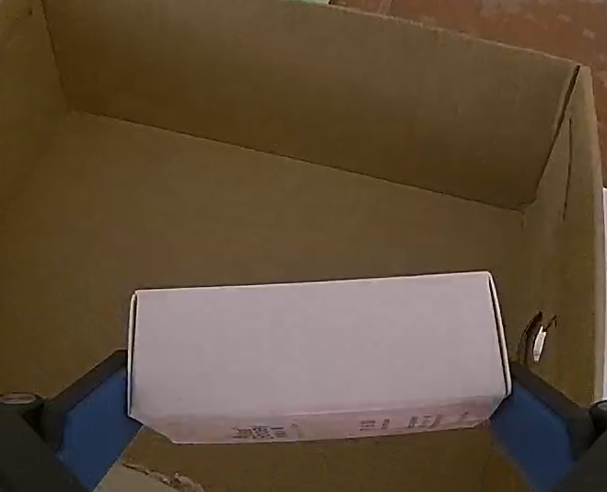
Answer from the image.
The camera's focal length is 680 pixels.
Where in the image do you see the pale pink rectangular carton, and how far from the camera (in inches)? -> (317, 356), 5 inches
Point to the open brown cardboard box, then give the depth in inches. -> (271, 203), 14 inches
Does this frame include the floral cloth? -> No.
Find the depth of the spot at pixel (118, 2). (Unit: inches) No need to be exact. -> 13 inches.
